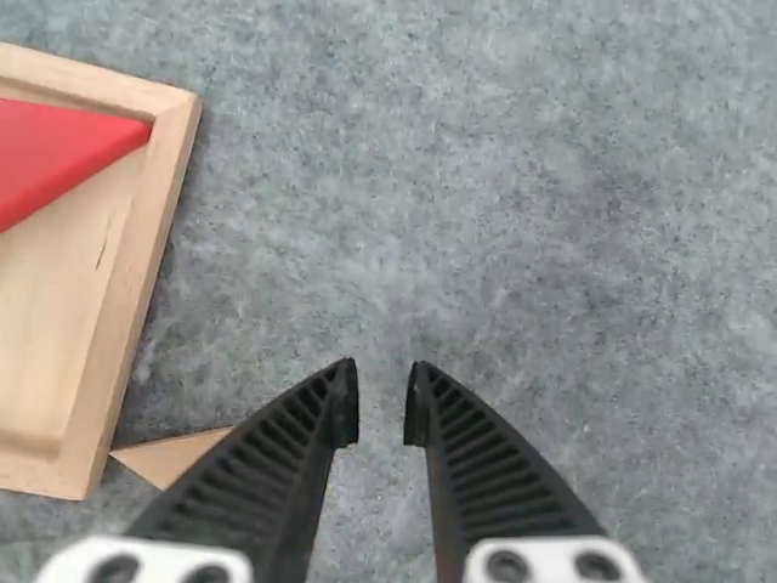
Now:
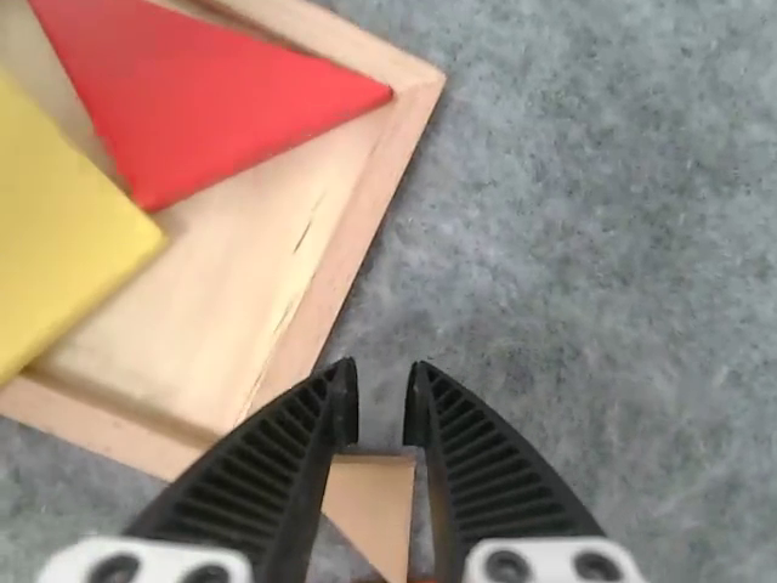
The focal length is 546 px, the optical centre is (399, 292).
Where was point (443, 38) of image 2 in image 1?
[199, 66]
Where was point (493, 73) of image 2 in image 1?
[247, 86]
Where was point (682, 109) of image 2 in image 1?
[420, 84]
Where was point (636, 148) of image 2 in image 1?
[386, 124]
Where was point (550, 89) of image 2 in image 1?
[300, 90]
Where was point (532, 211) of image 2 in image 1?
[304, 193]
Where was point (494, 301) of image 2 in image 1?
[287, 275]
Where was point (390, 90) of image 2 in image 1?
[151, 116]
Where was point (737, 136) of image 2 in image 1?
[472, 96]
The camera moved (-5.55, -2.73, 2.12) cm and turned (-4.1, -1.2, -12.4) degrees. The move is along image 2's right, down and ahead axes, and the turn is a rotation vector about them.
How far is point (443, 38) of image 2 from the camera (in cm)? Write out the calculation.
Match in image 1: (199, 66)
Lens distortion: small
Corrected for the turn = (199, 66) rotated by (4.1, 1.2, 12.4) degrees = (264, -17)
Disparity in x = 264 - 443 = -179 px
Pixels from centre = 264 - 399 = -135 px
Depth = (focal length × move right - pixels from centre × move ahead) / disparity = (546 × (-5.55) - (-135) × 2.12) / (-179) = (-3030.3 - (-286.2)) / (-179) = -2744.1 / (-179) = 15.3 cm
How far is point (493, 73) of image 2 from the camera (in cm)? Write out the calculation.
Match in image 1: (247, 86)
Lens distortion: small
Corrected for the turn = (247, 86) rotated by (4.1, 1.2, 12.4) degrees = (308, 14)
Disparity in x = 308 - 493 = -185 px
Pixels from centre = 308 - 399 = -91 px
Depth = (focal length × move right - pixels from centre × move ahead) / disparity = (546 × (-5.55) - (-91) × 2.12) / (-185) = (-3030.3 - (-192.92)) / (-185) = -2837.38 / (-185) = 15.3 cm
